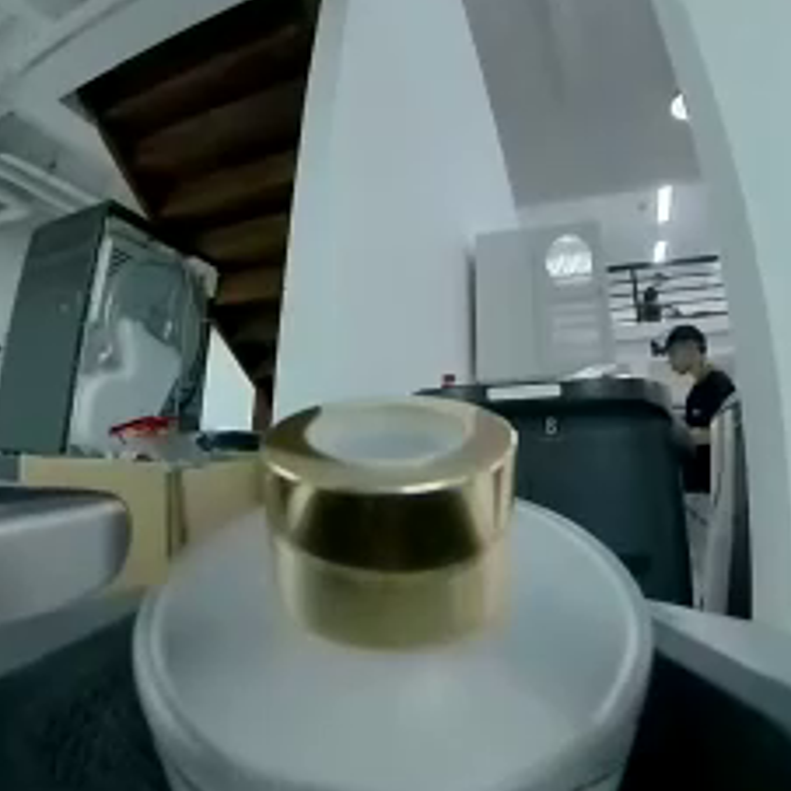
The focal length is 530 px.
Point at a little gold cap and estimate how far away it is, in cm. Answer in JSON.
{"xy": [386, 505], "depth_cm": 5.4}
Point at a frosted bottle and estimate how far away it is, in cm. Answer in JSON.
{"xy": [386, 782], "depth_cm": 4.7}
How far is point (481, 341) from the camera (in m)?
2.06
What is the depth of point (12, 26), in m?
1.77
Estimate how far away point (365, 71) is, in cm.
141.5
